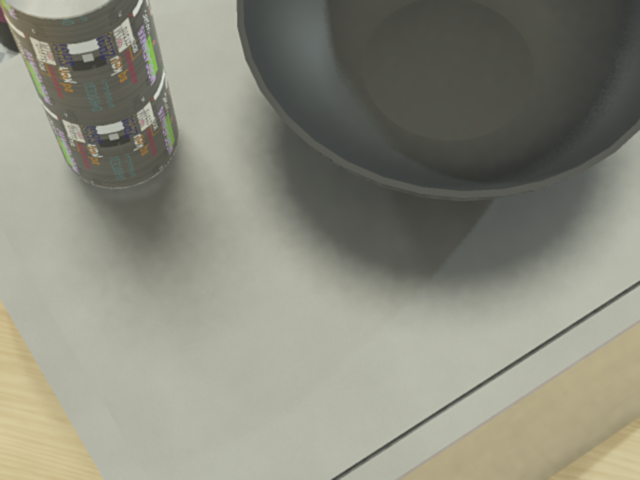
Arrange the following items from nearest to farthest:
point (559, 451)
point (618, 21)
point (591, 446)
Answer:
point (618, 21)
point (559, 451)
point (591, 446)

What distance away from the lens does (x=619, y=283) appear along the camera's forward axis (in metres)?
0.50

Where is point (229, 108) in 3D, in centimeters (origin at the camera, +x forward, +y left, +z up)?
(54.3, 4.2, 6.1)

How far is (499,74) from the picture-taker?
545 millimetres

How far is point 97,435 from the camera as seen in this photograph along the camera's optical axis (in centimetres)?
47.6

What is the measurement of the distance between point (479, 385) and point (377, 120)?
130mm

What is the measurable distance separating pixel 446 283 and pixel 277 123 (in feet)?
0.36

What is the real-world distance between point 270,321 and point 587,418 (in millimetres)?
230

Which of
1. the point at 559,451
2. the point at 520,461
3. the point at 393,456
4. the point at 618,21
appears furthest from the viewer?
the point at 559,451

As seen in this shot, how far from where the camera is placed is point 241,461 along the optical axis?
472 millimetres

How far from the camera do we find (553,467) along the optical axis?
0.73 metres

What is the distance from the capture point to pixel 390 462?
18.54 inches

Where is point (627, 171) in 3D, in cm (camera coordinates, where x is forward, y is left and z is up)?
(52.7, -13.8, 3.1)

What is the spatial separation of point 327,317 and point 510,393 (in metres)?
0.08

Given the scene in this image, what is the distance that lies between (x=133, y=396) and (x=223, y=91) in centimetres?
15.1

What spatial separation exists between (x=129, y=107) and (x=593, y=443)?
0.42m

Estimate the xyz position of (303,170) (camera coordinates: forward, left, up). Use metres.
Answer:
(0.529, 0.007, 0.031)

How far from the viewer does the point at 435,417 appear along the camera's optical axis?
47.9 centimetres

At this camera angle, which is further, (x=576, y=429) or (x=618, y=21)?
(x=576, y=429)

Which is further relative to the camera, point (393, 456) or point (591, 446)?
point (591, 446)

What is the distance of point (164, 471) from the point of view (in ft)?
1.54

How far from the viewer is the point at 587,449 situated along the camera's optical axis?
76.2cm
